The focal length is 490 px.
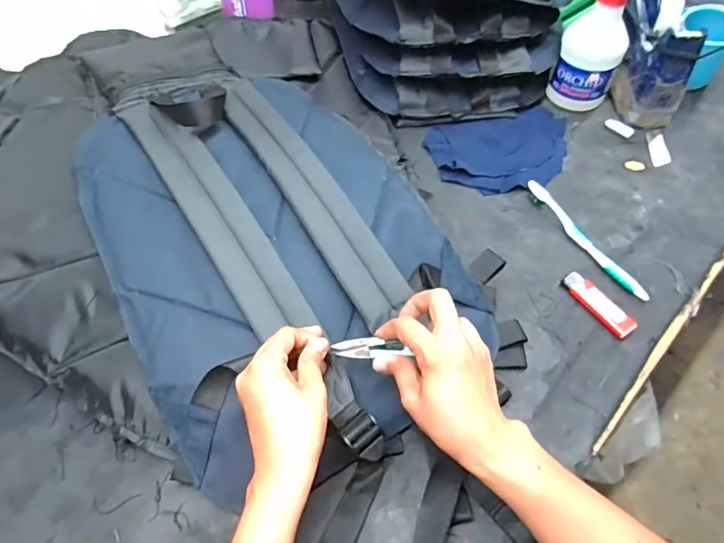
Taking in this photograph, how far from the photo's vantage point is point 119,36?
65.2 centimetres

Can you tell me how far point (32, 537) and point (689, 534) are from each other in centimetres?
129.3

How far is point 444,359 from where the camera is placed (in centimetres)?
35.5

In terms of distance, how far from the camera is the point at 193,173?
1.616 ft

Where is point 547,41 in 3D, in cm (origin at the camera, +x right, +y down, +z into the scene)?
(24.2, -29.9, 63.8)

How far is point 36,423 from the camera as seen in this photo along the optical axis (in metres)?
0.47

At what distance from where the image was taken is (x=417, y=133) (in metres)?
0.64

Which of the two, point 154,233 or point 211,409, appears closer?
point 211,409

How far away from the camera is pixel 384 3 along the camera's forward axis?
62.3 centimetres

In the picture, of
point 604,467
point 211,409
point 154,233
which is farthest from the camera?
point 604,467

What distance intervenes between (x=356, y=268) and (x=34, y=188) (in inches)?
13.99

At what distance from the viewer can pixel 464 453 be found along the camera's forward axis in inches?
13.63

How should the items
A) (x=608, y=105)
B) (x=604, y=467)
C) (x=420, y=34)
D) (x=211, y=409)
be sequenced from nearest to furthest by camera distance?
(x=211, y=409), (x=420, y=34), (x=608, y=105), (x=604, y=467)

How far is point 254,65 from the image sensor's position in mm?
647

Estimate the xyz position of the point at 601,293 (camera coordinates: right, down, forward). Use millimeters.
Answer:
(248, 23, 509)

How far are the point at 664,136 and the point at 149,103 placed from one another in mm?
631

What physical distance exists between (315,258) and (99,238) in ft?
0.68

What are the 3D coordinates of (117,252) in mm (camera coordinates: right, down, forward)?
(-229, -18, 460)

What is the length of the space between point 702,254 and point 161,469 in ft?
1.96

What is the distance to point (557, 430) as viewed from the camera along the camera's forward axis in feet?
1.46

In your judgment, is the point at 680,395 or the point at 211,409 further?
the point at 680,395

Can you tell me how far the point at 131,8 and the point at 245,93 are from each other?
14.99 inches

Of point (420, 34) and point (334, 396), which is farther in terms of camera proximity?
point (420, 34)
